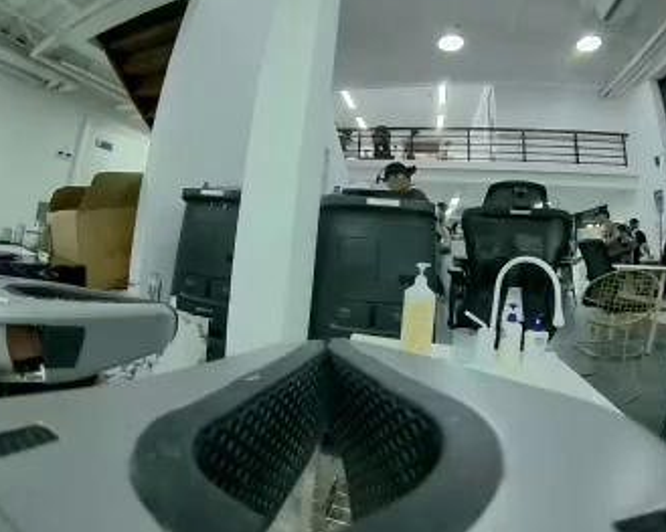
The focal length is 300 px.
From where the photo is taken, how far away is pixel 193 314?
1.452 meters

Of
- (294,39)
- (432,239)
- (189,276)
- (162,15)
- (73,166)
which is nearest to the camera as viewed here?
(294,39)

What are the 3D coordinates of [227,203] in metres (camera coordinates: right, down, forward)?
(-0.493, -0.280, 1.359)

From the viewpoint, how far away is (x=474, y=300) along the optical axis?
58.29 inches

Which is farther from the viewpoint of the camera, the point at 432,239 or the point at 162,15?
the point at 162,15

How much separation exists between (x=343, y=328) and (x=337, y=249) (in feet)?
1.047

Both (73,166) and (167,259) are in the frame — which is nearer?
(167,259)

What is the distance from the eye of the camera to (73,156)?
3.121 m

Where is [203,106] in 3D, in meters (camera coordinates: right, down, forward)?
(-0.763, -0.893, 1.513)

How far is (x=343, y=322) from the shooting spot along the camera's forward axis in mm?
1253

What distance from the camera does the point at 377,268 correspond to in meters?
1.233

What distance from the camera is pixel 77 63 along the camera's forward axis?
225.0 centimetres

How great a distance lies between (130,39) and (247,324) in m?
2.679

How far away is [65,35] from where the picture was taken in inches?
65.80

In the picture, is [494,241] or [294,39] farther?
[494,241]

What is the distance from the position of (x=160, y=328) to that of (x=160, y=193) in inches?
64.80

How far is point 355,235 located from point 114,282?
140.6 cm

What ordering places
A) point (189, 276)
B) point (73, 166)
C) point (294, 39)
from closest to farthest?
point (294, 39), point (189, 276), point (73, 166)

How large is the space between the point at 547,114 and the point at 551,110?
136mm

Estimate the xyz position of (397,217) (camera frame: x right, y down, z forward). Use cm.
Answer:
(26.6, -19.3, 122.2)

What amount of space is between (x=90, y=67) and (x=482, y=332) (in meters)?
4.170

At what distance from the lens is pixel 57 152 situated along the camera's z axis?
2887 millimetres

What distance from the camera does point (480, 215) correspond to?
135.2 cm
